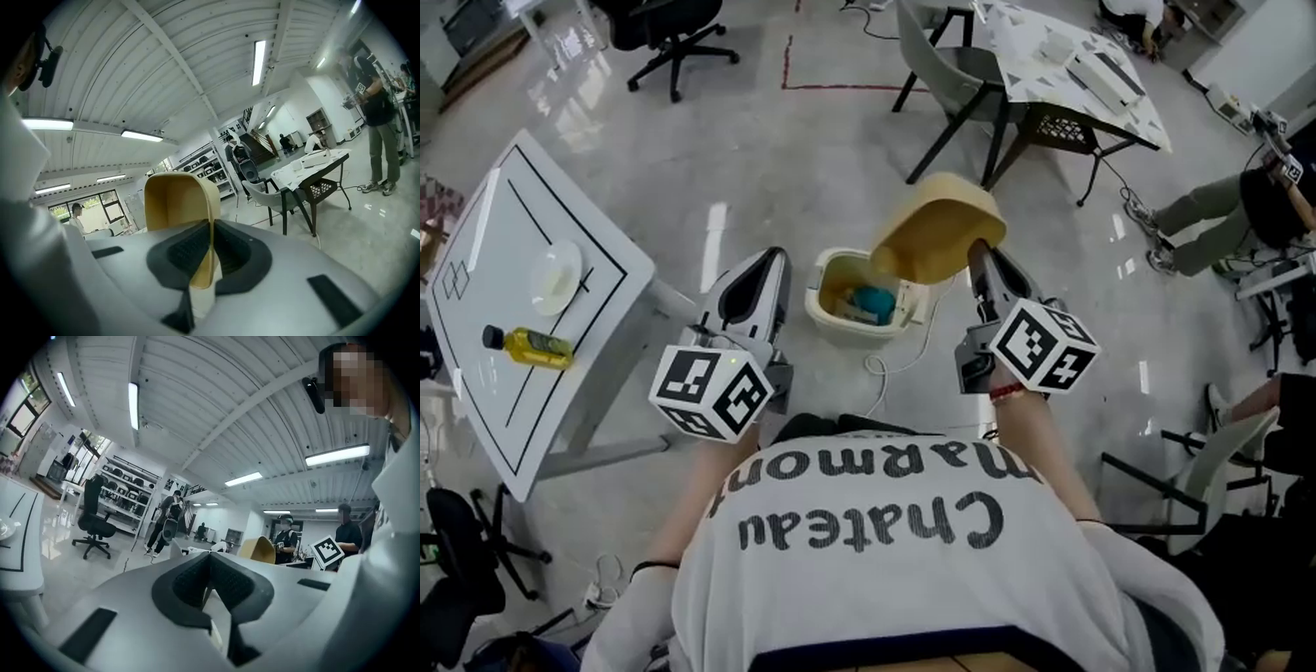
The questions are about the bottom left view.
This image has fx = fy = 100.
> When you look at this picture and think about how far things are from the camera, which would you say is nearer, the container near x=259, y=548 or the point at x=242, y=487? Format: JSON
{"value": "container near x=259, y=548"}
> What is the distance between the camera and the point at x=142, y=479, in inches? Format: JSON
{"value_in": 107.6}
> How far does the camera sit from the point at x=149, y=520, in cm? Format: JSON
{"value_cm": 300.9}
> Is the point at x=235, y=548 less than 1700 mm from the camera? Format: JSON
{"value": false}
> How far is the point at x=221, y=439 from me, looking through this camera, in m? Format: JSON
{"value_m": 2.058}
